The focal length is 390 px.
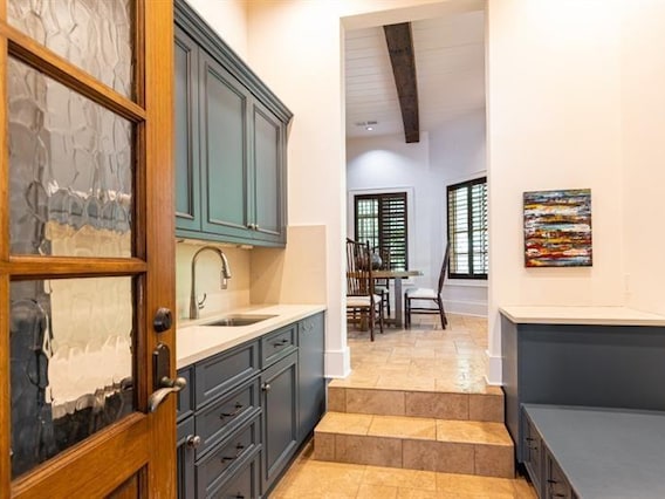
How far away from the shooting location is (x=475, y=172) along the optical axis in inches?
232

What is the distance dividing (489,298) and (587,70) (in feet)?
5.53

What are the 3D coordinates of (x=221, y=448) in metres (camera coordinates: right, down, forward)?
(-0.45, 0.81, 1.60)

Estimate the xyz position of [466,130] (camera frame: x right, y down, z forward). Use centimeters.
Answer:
(209, -185, 604)

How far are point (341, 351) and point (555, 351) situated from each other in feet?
4.74

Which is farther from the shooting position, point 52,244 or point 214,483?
point 214,483

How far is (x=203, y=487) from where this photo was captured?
1.47m

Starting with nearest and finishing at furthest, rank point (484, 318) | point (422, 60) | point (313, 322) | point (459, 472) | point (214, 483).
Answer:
point (214, 483) → point (459, 472) → point (313, 322) → point (422, 60) → point (484, 318)

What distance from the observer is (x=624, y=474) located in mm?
1412

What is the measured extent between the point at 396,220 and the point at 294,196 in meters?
3.92

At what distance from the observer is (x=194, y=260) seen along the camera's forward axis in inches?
91.1

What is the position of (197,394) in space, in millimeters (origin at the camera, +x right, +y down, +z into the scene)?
(-495, 530, 1441)

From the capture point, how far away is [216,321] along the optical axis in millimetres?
2363

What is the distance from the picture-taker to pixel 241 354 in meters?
1.78

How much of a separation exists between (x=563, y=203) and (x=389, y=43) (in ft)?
7.44

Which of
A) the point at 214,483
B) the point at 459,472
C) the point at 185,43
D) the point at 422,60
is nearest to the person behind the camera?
the point at 214,483

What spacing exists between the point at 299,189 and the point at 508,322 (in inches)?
70.6

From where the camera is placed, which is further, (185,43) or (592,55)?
(592,55)

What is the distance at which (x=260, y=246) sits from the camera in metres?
2.79

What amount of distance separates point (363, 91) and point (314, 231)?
2.82 meters

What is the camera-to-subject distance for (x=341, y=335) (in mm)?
2995

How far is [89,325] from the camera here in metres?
0.85

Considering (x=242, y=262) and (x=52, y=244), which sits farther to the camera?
(x=242, y=262)
